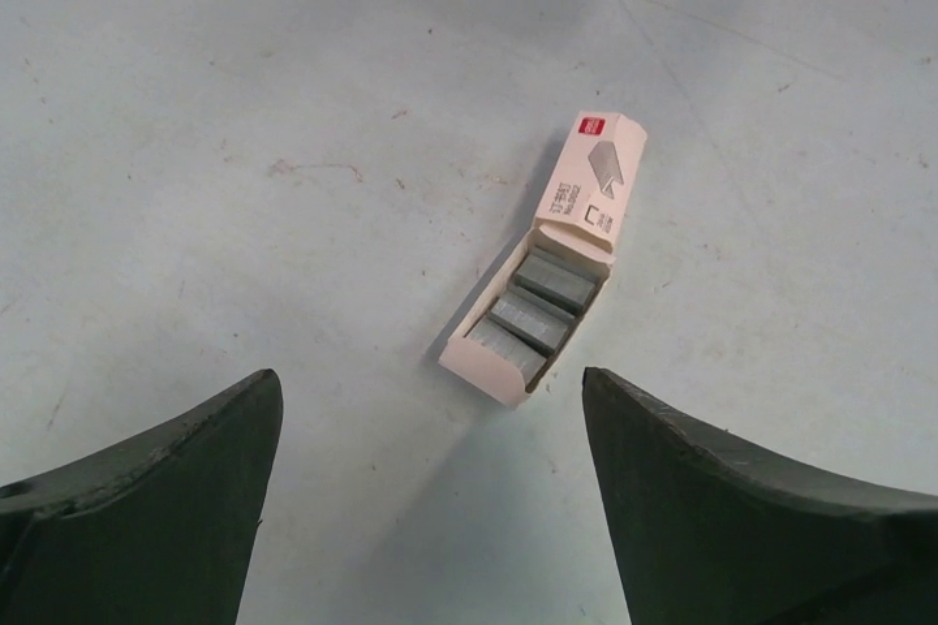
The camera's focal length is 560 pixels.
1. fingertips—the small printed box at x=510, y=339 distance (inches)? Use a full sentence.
The small printed box sits 1.8in from the gripper's fingertips.
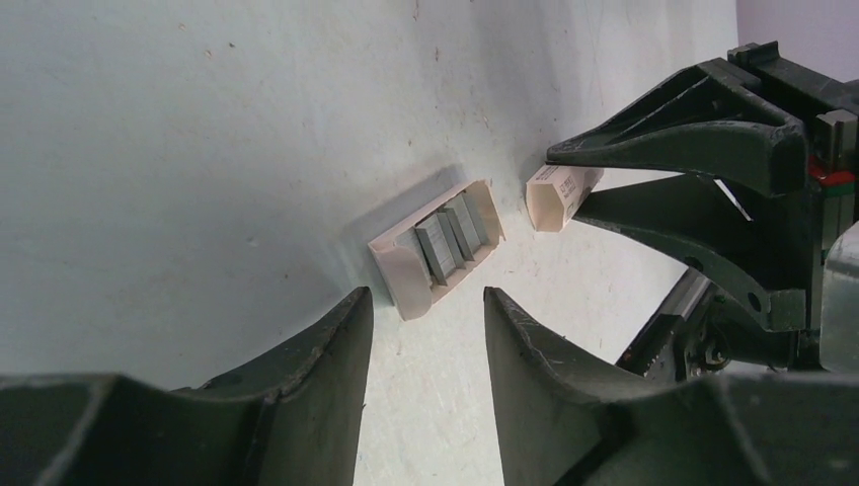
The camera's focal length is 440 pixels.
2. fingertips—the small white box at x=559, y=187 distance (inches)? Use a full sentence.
The small white box at x=559, y=187 sits 4.1in from the gripper's fingertips.
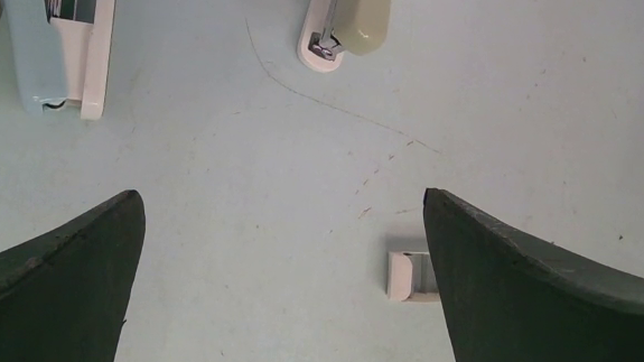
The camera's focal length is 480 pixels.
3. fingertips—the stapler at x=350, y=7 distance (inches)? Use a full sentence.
The stapler at x=350, y=7 sits 5.8in from the gripper's fingertips.
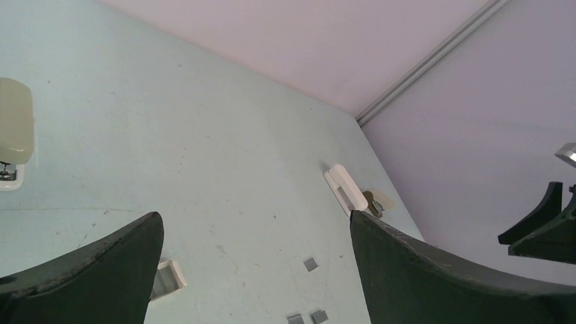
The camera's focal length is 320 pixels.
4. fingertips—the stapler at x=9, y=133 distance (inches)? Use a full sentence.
The stapler at x=9, y=133 sits 9.3in from the gripper's fingertips.
